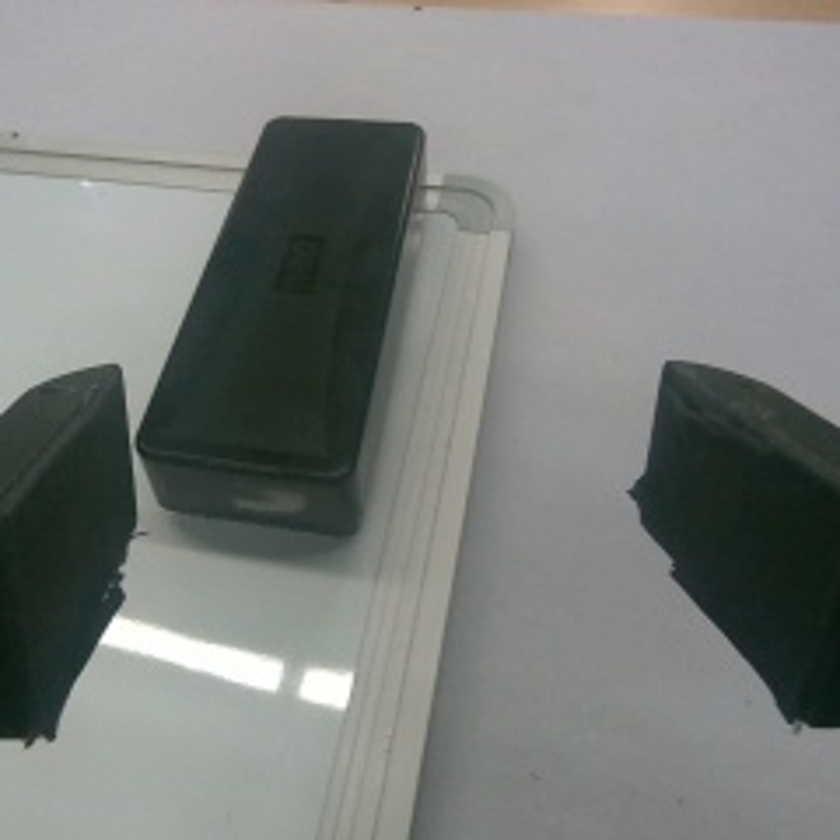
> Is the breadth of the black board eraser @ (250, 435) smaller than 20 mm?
no
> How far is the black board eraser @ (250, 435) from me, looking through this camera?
Around 167 mm.
